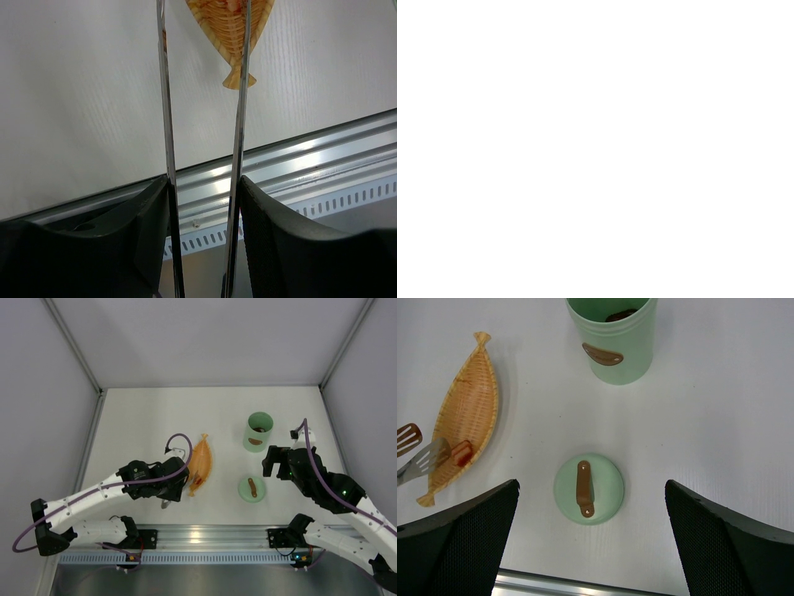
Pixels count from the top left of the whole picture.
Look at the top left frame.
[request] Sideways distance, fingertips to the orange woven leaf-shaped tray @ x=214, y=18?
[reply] Approximately 1.0 centimeters right.
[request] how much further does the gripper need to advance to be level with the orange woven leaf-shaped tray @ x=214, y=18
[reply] 16.1 centimeters or so.
